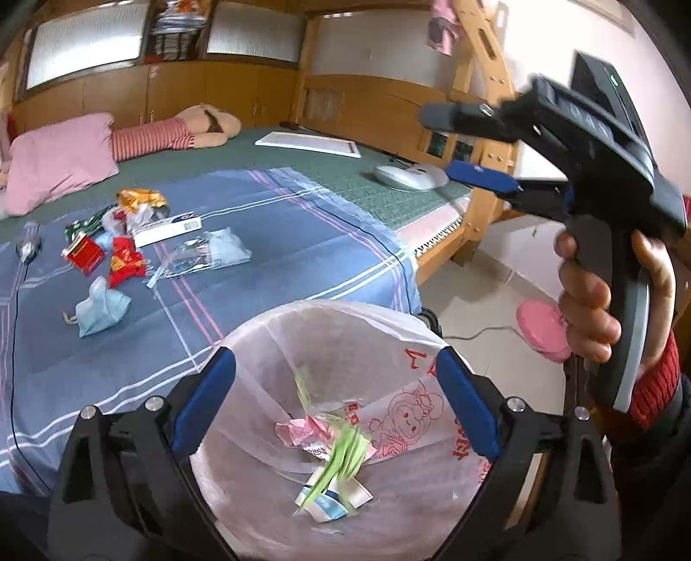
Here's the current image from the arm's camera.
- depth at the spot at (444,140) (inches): 44.6
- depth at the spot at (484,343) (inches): 34.3
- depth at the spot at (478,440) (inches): 2.6
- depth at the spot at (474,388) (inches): 3.1
